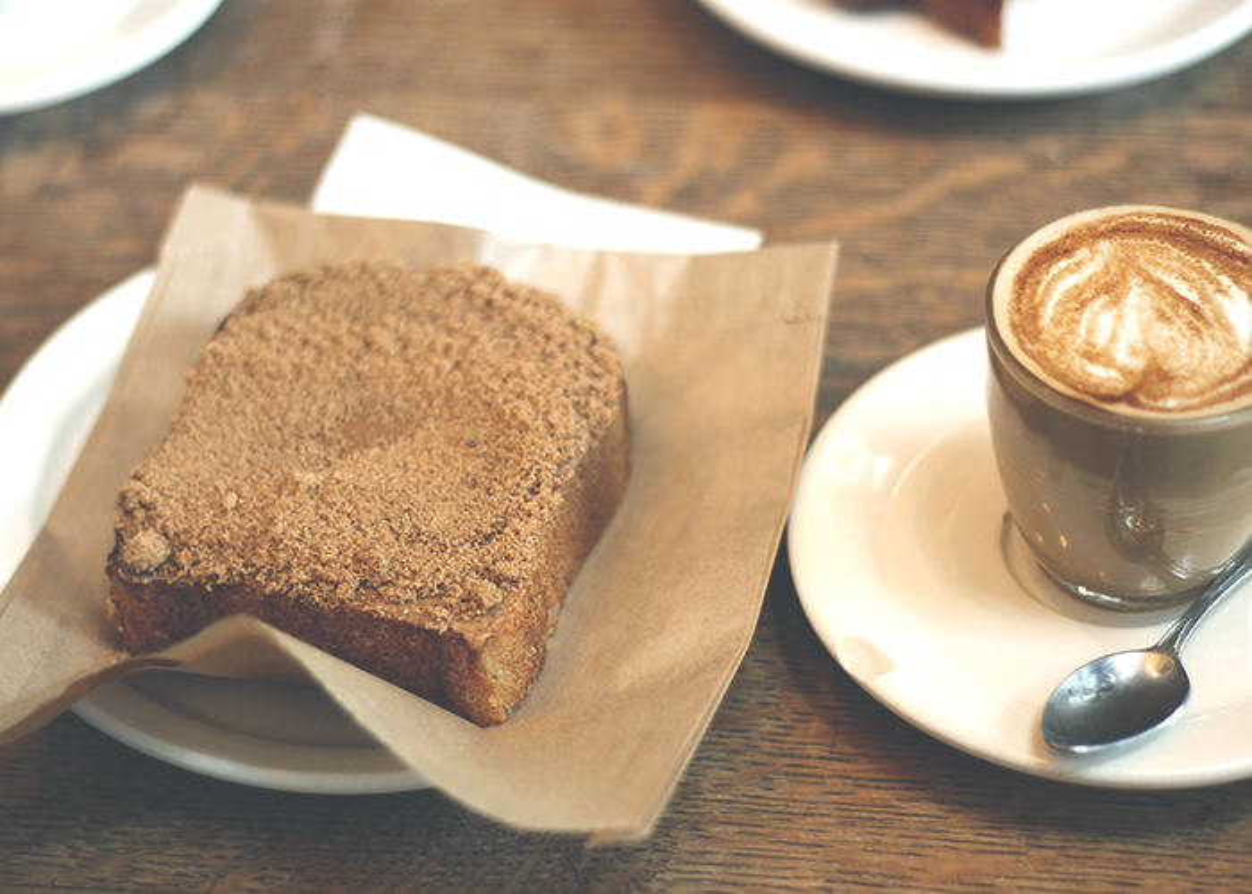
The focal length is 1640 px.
Is the slice of cake at 383,478's width under 23 cm? (Y/N)
Answer: Y.
